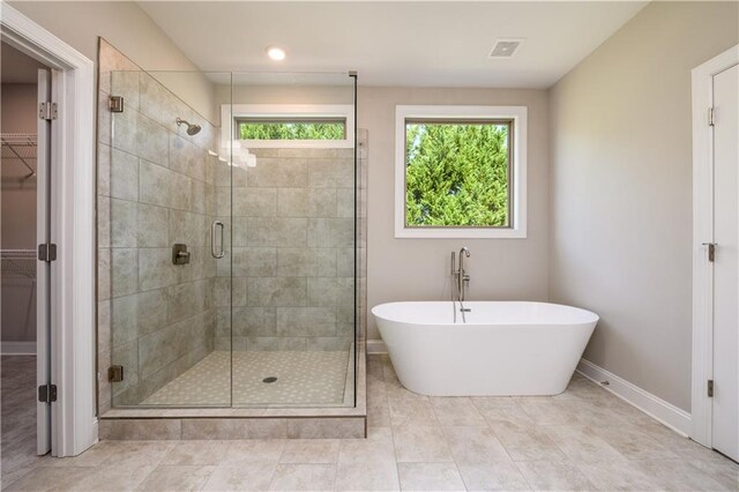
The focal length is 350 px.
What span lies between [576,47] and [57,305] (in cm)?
377

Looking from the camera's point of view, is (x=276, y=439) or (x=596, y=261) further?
(x=596, y=261)

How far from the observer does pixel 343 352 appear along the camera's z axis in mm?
2723

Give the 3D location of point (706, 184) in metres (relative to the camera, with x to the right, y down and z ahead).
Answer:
(1.79, -0.33, 1.84)

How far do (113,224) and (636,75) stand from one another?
3437 millimetres

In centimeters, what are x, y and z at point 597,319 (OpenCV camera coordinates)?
(162, 52, 246)

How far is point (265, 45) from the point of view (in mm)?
2631

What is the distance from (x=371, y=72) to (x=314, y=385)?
8.49 feet

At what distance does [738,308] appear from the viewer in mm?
1698

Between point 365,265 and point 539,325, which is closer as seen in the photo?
point 539,325

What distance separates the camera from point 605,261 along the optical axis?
2.61 m

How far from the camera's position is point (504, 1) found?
213cm

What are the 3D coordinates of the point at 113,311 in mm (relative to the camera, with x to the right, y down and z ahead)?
(-1498, 382, 2023)

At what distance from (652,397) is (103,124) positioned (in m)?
3.69

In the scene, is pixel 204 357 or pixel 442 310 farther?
pixel 442 310

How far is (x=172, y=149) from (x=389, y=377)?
238 cm

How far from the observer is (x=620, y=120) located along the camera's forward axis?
96.2 inches

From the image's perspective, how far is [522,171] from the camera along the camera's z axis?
3.39 metres

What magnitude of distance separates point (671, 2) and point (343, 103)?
6.75 ft

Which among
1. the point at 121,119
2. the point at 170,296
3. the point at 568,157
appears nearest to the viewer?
the point at 121,119

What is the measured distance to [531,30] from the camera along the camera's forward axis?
2.42 metres

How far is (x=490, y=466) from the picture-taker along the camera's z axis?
5.58ft

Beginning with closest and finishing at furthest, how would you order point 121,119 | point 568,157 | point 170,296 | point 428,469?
point 428,469
point 121,119
point 170,296
point 568,157
